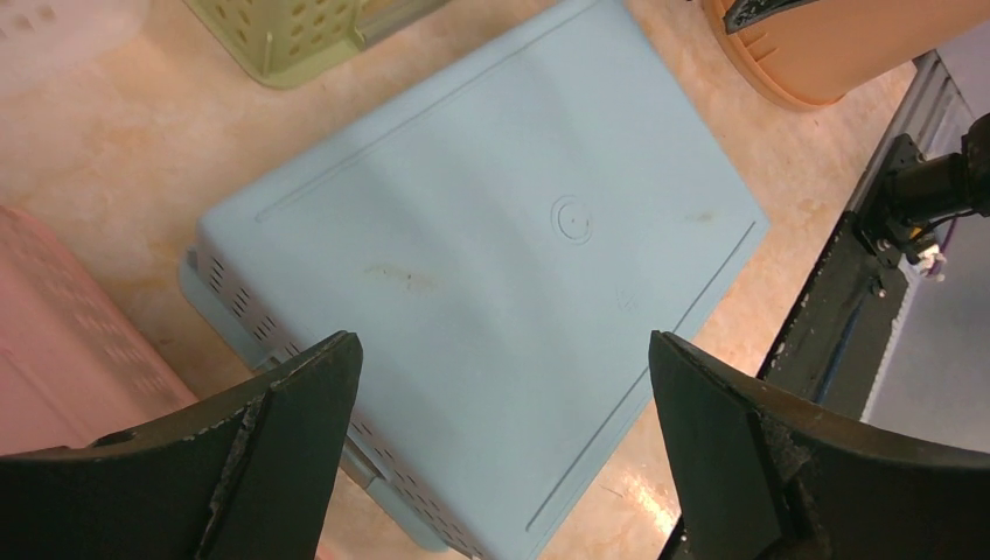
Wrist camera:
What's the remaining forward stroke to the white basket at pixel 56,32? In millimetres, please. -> Estimated 149 mm.
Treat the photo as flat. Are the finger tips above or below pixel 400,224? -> The finger tips appear below pixel 400,224 in the photo.
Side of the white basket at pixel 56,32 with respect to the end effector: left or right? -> left
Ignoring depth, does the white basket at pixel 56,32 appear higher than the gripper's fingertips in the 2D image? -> Yes.
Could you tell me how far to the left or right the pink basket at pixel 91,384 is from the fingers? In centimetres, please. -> My estimate is 12.7 cm left.
